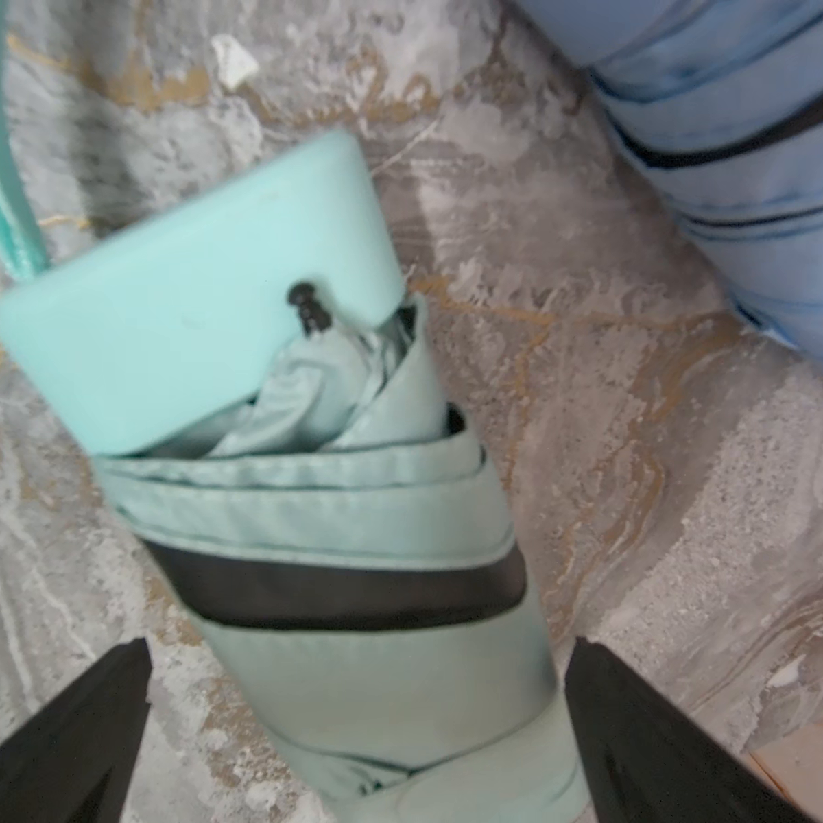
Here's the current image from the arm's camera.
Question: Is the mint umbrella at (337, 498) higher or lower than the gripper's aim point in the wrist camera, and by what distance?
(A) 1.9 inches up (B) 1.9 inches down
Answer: (A)

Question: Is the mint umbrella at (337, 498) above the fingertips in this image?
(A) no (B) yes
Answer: (B)

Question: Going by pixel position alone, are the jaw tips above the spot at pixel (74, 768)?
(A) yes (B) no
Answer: (A)

